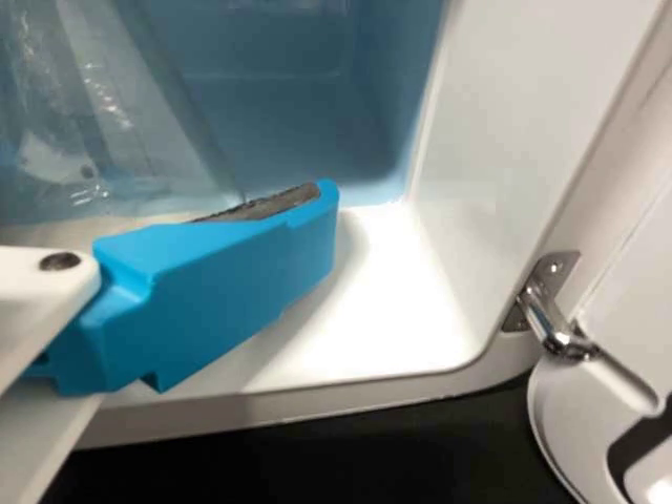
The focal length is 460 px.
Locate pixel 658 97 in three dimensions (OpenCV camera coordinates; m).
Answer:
(0.063, -0.030, 0.089)

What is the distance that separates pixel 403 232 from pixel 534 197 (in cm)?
7.7

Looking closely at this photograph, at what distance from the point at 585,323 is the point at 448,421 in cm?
6.6

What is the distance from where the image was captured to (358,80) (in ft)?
0.862

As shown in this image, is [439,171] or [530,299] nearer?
[530,299]

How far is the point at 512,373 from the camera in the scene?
0.515 ft

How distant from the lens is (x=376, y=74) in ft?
0.766

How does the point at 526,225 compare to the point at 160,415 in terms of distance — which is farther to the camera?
the point at 160,415

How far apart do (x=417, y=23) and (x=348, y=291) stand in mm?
107

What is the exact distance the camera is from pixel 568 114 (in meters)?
0.102

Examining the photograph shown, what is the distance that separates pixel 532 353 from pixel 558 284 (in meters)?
0.034

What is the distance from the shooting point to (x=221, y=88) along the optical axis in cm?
26.1

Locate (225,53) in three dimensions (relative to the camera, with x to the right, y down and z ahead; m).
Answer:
(-0.061, -0.114, 0.263)

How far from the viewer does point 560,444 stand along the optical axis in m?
0.141

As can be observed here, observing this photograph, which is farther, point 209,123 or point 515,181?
point 209,123

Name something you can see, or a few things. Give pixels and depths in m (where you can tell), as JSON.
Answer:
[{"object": "flask", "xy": [74, 126]}, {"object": "door hinge", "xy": [546, 310], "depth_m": 0.127}, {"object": "white floor", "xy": [399, 305], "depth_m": 0.165}]

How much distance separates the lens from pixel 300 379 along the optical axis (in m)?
0.144

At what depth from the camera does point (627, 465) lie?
12.2 centimetres
